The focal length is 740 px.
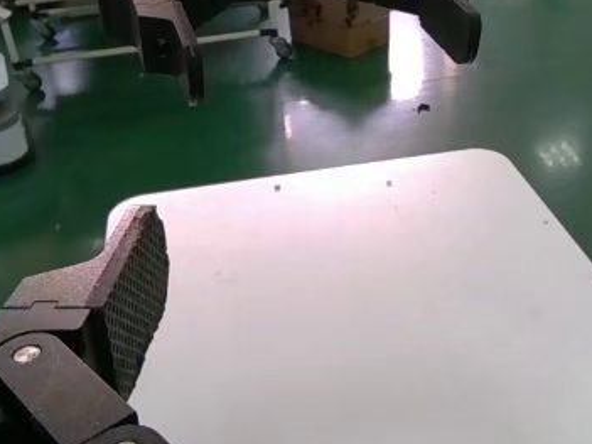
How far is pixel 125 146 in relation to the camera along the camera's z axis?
2.450 meters

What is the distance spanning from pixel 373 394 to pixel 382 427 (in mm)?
42

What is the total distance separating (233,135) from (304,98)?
0.340 meters

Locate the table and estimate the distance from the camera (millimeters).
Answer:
(390, 314), 797 millimeters

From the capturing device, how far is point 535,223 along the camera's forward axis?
90.2cm

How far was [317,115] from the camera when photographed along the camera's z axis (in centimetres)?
254.9

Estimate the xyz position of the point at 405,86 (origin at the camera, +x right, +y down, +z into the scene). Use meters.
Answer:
(0.408, -0.501, 2.686)

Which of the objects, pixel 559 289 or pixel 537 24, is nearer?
pixel 559 289

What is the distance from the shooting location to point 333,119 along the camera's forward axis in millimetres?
2528

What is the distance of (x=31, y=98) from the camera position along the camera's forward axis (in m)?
2.785

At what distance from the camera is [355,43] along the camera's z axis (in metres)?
2.923

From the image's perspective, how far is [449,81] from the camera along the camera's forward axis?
270.0 cm

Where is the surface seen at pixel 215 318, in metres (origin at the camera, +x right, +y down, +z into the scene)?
(-0.086, 0.104, 0.815)

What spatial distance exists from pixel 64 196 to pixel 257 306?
1553mm

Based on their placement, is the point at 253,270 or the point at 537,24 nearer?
the point at 253,270

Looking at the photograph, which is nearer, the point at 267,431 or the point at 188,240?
the point at 267,431

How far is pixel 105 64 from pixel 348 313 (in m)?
2.456

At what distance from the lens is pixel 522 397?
2.259 ft
